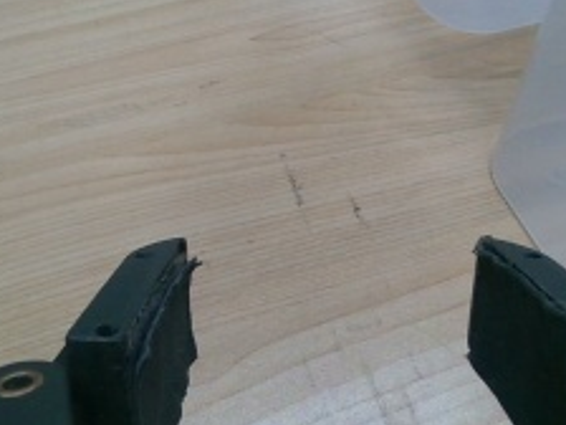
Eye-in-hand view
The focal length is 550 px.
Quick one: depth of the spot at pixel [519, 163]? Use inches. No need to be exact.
8 in
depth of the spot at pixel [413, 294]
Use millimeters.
201 mm
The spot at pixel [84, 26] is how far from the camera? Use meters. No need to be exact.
0.30 m
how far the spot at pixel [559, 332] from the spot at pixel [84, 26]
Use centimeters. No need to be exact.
29 cm
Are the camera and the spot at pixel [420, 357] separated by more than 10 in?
nope
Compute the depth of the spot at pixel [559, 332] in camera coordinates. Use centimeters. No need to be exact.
8 cm
